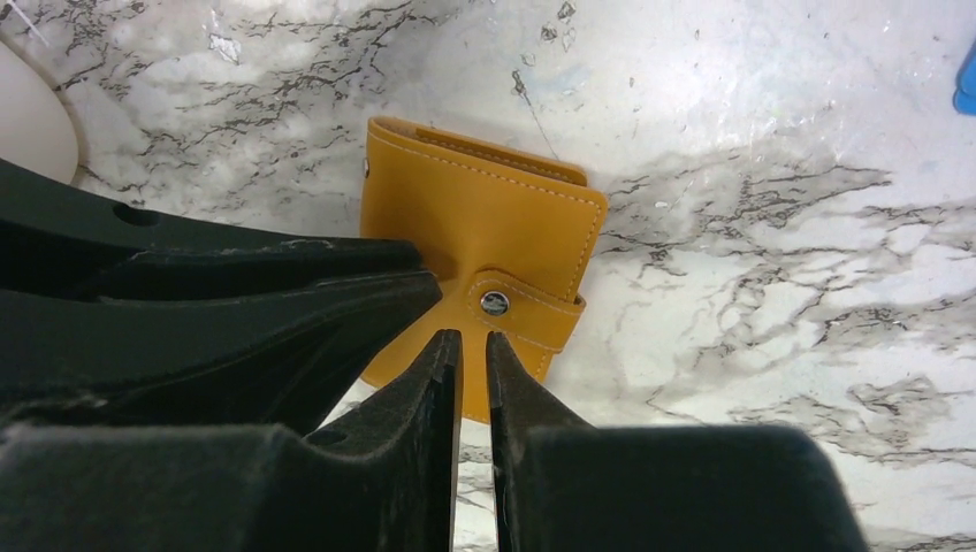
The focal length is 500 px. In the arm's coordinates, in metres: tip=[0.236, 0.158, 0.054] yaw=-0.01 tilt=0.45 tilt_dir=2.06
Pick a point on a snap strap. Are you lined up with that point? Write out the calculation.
Snap strap: at (540, 315)
Where the gripper would land: (490, 303)
Gap right in the image ≈ 0.017 m
Gap up in the image ≈ -0.004 m
Image right, in the arm's axes = (cos(yaw), sin(yaw)) = (cos(-0.01), sin(-0.01)) = (1.000, -0.010)
Image up, in the arm's axes = (-sin(yaw), cos(yaw)) = (0.010, 1.000)
Move = gap right · image right + gap up · image up = 0.017 · (1.000, -0.010) + (-0.004) · (0.010, 1.000) = (0.017, -0.004) m
Goal = tip + move = (0.236, 0.158) + (0.017, -0.004) = (0.253, 0.154) m
Distance to move = √(0.017² + (-0.004)²) = 0.017 m
Lined up (within 0.02 m)? 0.017 < 0.02, so yes
